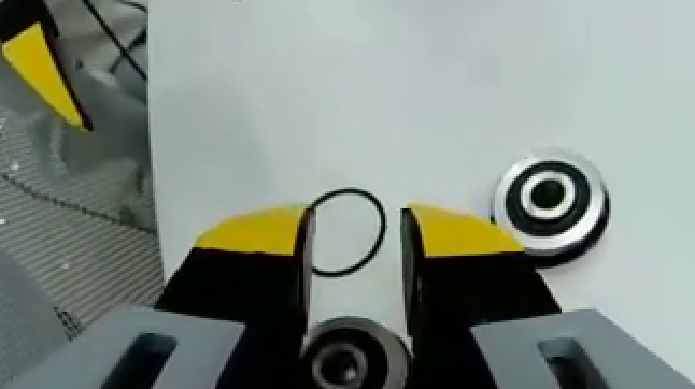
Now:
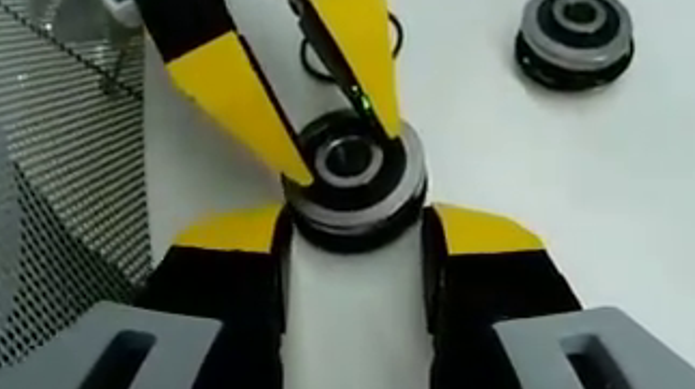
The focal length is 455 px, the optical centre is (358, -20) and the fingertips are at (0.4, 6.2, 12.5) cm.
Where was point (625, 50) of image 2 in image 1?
[596, 211]
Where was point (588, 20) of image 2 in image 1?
[556, 203]
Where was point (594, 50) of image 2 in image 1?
[564, 234]
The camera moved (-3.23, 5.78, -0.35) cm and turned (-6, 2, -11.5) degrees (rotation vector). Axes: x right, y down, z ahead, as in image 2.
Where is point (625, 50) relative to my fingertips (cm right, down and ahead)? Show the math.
Same point in image 1: (596, 211)
Lens distortion: too large to triangulate
Estimated depth ≈ 13.4 cm
Right of the camera ≈ 9.0 cm
Down from the camera ≈ 2.4 cm
From the fingertips = (right, down, depth) - fingertips = (9.0, 2.4, 13.4) - (0.4, 6.2, 12.5) = (8.6, -3.8, 0.9) cm
Would the fingertips close on that exact spot? no
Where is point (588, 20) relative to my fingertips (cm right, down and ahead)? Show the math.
Same point in image 1: (556, 203)
Lens distortion: too large to triangulate
Estimated depth ≈ 14.6 cm
Right of the camera ≈ 8.1 cm
Down from the camera ≈ 1.4 cm
From the fingertips = (right, down, depth) - fingertips = (8.1, 1.4, 14.6) - (0.4, 6.2, 12.5) = (7.7, -4.8, 2.1) cm
Would the fingertips close on that exact spot? no
